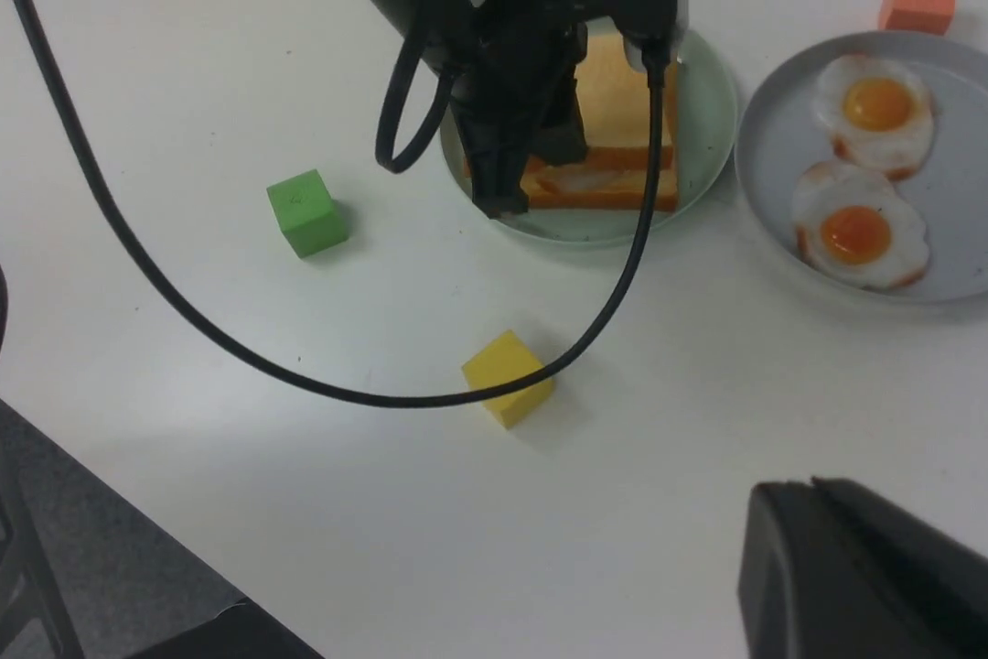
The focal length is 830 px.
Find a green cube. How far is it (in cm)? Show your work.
Location: (313, 227)
Opposite edges: (292, 177), (322, 250)
Size in the image = sqrt((322 - 292)^2 + (250 - 177)^2) = 79 px
Real size ≈ 4.9 cm
Depth = focal length * real size / size in the image = 830 * 4.9 / 79 = 51.5 cm
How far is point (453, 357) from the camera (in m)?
0.501
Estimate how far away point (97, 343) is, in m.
0.538
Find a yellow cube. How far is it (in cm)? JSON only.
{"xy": [504, 362], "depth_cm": 45.6}
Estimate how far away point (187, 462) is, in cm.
49.7
